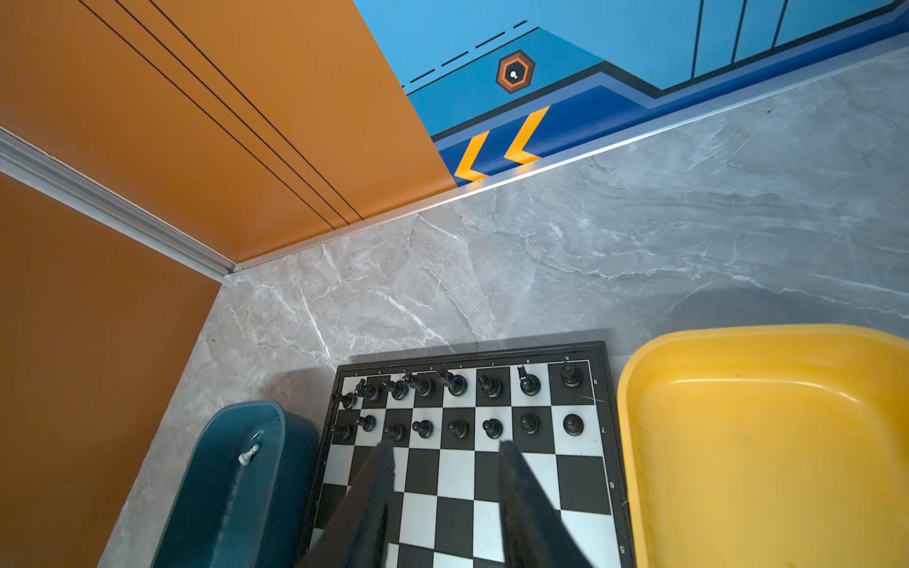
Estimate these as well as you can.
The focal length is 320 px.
Under 100 mm from my fingertips to the board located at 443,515? Yes or no?
no
Under 100 mm from my fingertips to the black pawn located at 490,424? Yes or no?
no
Under 500 mm from my fingertips to the yellow tray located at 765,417? Yes or no?
yes
